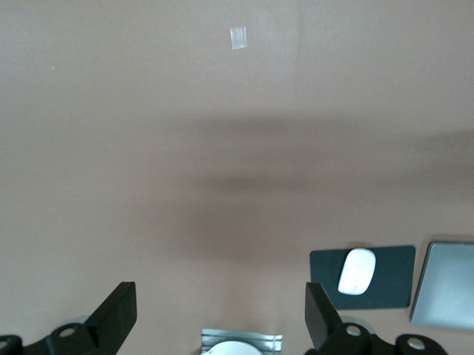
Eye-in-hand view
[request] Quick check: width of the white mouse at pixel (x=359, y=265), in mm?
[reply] about 60 millimetres
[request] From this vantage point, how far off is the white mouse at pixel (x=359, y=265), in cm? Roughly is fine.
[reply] about 57 centimetres
